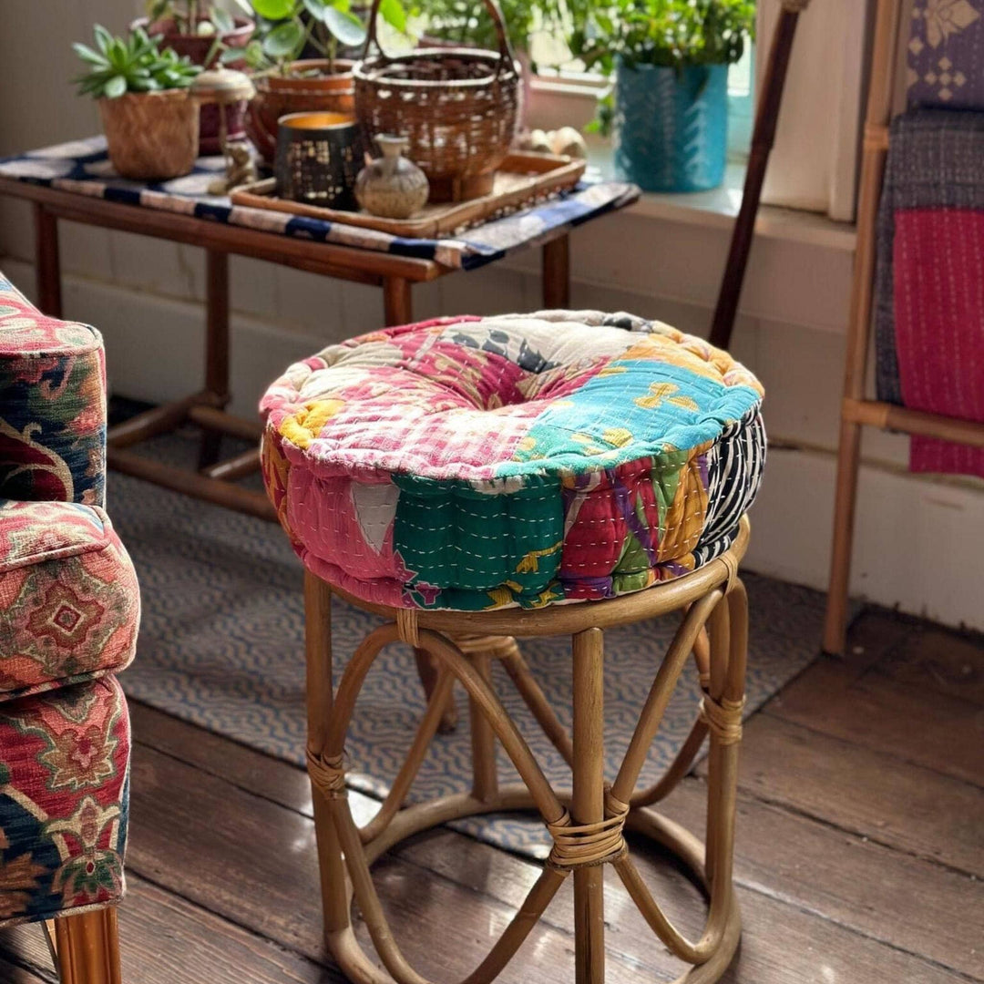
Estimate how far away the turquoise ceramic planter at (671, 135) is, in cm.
207.0
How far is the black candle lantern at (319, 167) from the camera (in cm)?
180.1
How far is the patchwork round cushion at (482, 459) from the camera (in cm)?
110.4
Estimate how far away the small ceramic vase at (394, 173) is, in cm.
171.3
